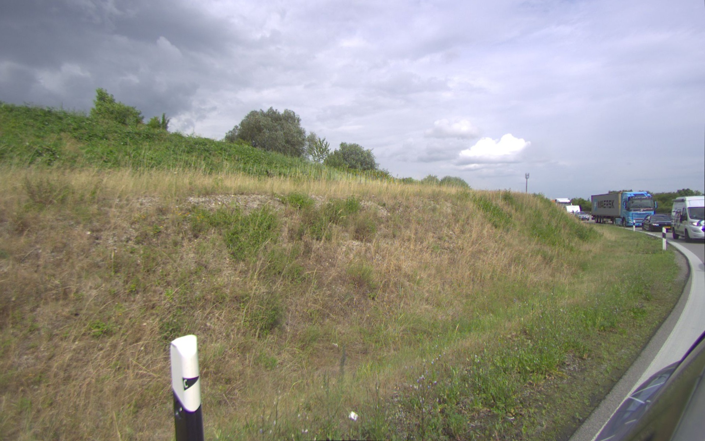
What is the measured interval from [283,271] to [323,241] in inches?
58.9

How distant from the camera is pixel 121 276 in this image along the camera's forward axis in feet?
15.9

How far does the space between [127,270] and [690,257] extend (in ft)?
59.7

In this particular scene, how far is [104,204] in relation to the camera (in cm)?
612

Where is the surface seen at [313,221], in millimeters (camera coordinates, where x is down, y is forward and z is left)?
(105, 7804, 742)

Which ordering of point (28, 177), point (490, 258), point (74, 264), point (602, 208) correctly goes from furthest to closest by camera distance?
point (602, 208)
point (490, 258)
point (28, 177)
point (74, 264)

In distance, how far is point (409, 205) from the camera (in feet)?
37.2

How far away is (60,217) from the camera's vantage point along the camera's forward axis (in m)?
5.36

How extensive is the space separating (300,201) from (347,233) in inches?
50.0

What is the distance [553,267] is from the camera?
11461mm

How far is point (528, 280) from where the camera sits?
9.63 m

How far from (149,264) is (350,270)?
10.9ft

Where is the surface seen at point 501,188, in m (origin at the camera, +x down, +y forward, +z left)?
(-1.81, 24.65, -10.41)

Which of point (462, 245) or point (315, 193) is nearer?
point (315, 193)

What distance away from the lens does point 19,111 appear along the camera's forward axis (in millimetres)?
16847

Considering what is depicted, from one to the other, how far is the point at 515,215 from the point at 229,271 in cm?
1380

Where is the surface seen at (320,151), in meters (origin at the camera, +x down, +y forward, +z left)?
(-9.96, 58.53, 4.41)

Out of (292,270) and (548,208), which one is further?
(548,208)

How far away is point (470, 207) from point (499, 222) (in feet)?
4.25

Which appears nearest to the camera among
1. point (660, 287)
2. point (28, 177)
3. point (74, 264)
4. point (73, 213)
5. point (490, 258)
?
point (74, 264)

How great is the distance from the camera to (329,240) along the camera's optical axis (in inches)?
299

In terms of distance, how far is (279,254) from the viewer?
20.9 feet

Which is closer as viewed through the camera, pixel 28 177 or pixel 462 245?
pixel 28 177
